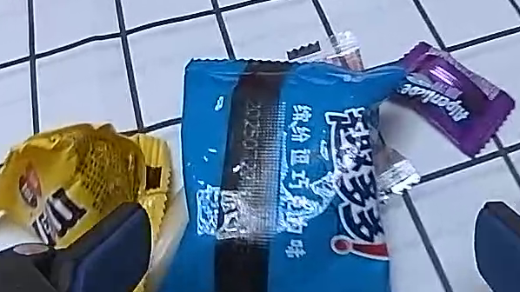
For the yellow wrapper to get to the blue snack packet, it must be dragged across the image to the right.
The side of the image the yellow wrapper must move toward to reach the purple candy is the right.
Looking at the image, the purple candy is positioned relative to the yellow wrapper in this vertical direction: up.
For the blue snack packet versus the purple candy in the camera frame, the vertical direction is down.
